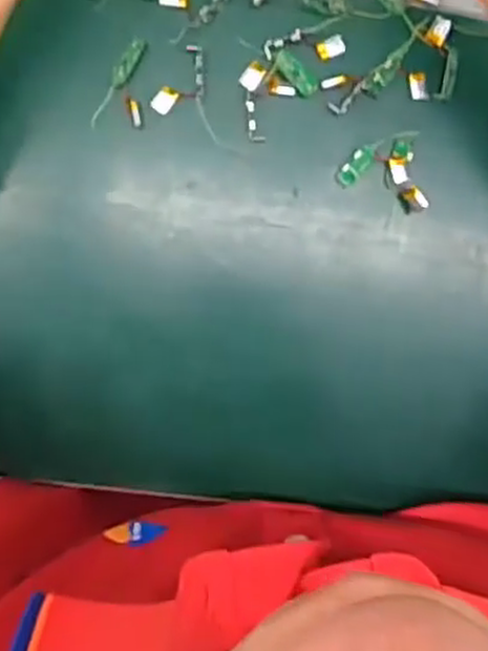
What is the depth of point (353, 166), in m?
0.447
